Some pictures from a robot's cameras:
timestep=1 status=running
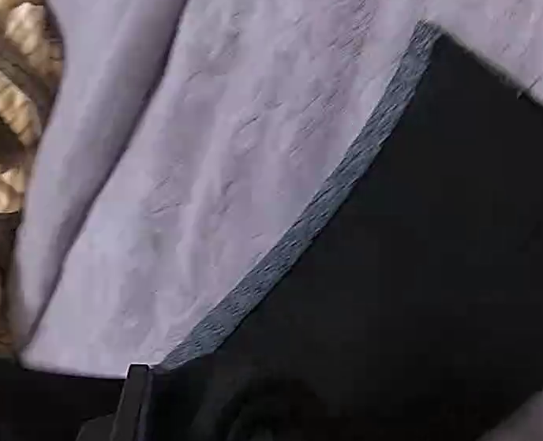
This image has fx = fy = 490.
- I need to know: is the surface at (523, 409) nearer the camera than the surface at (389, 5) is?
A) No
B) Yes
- B
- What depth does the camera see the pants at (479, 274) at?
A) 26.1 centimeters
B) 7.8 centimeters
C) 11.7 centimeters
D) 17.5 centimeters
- D
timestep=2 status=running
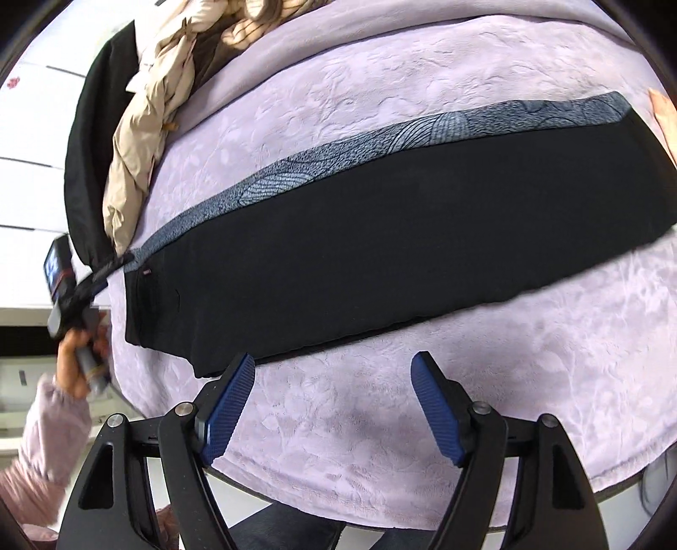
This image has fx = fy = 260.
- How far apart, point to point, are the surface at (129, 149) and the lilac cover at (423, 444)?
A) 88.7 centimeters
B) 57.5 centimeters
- B
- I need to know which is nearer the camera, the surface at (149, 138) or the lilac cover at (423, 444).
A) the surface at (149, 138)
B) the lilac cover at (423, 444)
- B
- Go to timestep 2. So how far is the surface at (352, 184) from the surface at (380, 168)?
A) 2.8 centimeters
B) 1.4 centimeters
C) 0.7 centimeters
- A
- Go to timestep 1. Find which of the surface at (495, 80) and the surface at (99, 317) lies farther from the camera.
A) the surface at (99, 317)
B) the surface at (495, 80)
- A
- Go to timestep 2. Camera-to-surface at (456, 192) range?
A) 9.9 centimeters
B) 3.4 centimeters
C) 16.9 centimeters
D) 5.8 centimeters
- C
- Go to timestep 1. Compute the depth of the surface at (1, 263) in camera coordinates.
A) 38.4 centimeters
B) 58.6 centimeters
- B
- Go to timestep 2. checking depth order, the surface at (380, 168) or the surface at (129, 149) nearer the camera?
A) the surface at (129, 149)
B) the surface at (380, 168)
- B
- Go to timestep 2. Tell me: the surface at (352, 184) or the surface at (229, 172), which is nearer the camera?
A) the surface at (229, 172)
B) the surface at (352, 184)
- B
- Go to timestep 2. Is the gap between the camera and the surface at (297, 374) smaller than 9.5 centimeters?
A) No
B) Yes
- A
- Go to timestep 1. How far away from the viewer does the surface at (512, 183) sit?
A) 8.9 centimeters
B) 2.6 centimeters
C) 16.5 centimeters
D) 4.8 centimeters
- C
